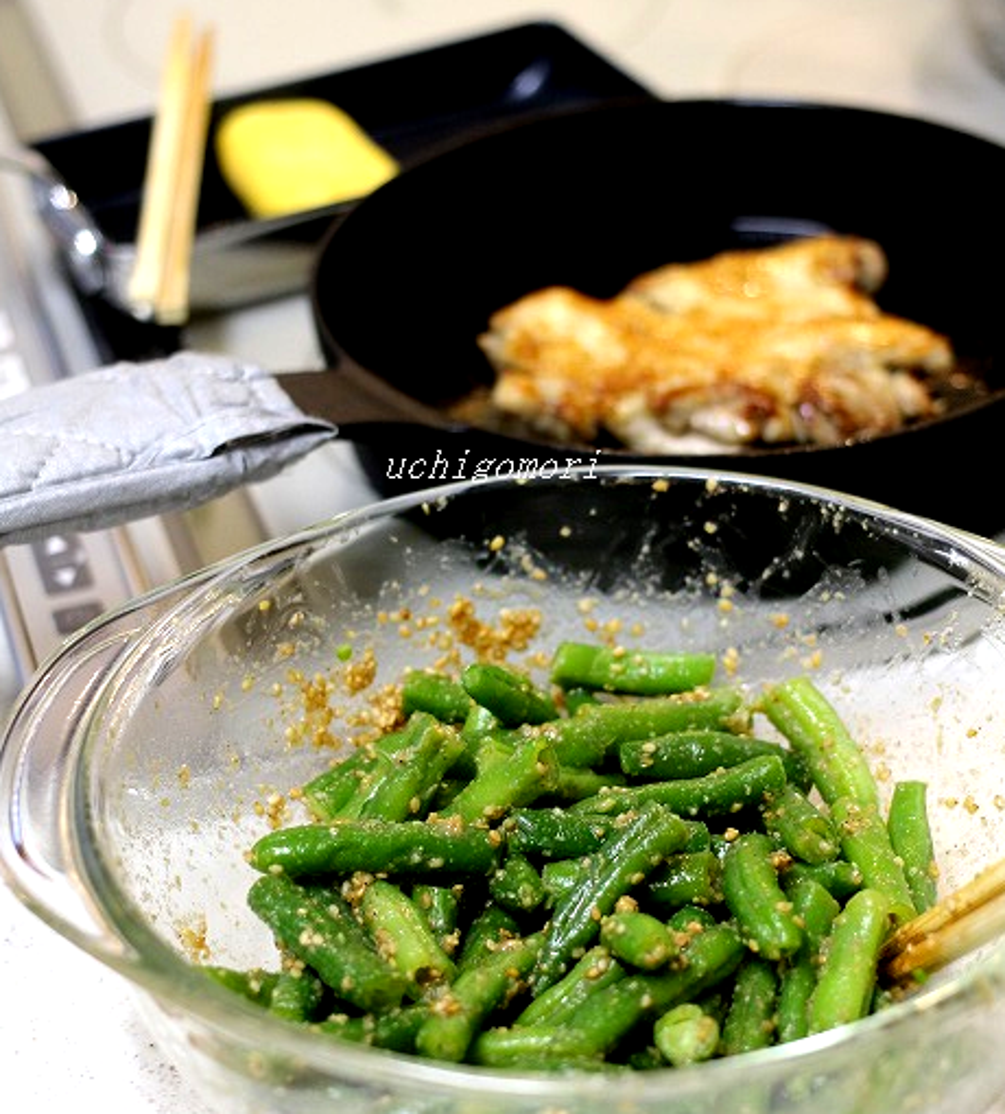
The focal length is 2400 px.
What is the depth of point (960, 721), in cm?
58.1
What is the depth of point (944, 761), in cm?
58.1
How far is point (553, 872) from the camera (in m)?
0.546
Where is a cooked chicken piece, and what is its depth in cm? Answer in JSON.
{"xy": [722, 352], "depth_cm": 72.2}
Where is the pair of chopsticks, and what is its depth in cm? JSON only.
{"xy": [173, 180], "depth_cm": 80.7}
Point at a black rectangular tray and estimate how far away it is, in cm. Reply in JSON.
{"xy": [379, 105], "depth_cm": 91.2}
